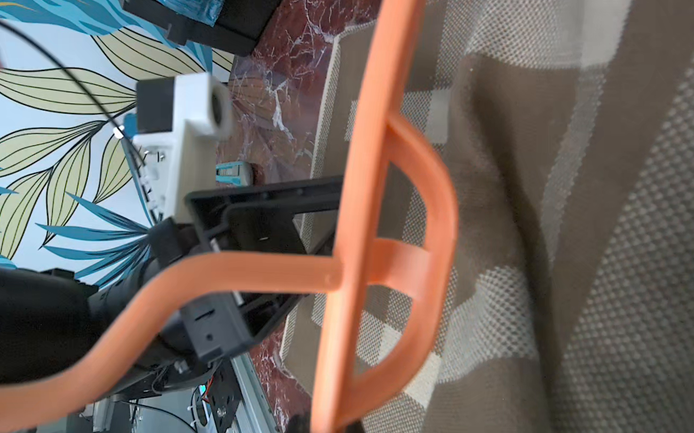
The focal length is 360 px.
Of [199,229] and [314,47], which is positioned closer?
[199,229]

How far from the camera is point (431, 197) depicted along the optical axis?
3.20 inches

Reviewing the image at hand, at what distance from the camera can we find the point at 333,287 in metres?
0.075

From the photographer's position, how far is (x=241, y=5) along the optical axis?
456 mm

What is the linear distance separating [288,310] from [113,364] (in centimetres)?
9.8

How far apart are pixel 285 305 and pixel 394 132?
0.109 meters

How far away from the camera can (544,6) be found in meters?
0.154

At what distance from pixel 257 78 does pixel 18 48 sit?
359 millimetres

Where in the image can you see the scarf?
(622, 245)

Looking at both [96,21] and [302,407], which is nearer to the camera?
[302,407]

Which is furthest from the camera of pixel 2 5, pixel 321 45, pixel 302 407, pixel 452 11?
pixel 2 5

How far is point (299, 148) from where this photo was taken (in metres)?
0.384

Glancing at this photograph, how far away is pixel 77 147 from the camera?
58.8 centimetres

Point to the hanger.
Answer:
[373,134]

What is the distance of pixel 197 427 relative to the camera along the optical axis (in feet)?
1.713

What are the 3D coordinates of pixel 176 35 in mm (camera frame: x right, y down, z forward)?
(-227, -222, 468)

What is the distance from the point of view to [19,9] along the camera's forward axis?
19.18 inches

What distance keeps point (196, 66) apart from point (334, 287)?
68.1cm

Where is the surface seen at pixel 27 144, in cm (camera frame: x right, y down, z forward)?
(-51.7, -10.9, 54.8)
